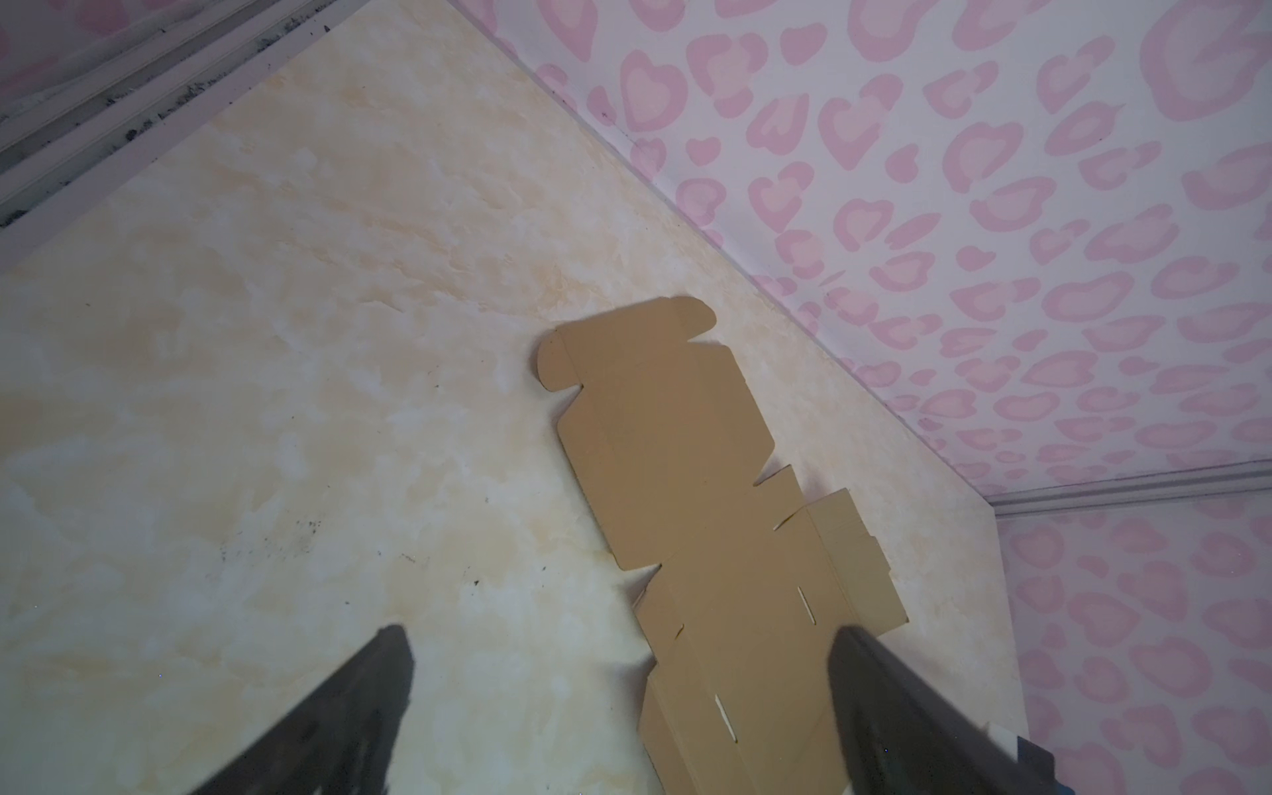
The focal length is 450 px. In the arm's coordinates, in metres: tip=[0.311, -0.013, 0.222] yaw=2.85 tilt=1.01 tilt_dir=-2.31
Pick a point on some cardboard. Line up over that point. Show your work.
Cardboard: pixel (775, 567)
Spot straight below the gripper: (402, 621)
Error right in the image: about 0.329 m
Error up in the image: about 0.035 m
Image right, in the arm's axes = (cos(yaw), sin(yaw)) = (cos(2.85), sin(2.85)) = (-0.958, 0.287)
Image up, in the arm's axes = (-sin(yaw), cos(yaw)) = (-0.287, -0.958)
Move = error right * image right + error up * image up = 0.329 * (-0.958, 0.287) + 0.035 * (-0.287, -0.958) = (-0.325, 0.061) m
New position = tip + move = (0.311, -0.013) + (-0.325, 0.061) = (-0.014, 0.048) m
Distance to move = sqrt((-0.325)^2 + 0.061^2) = 0.331 m
Lined up already (within 0.02 m)? 0.331 >= 0.02, so no
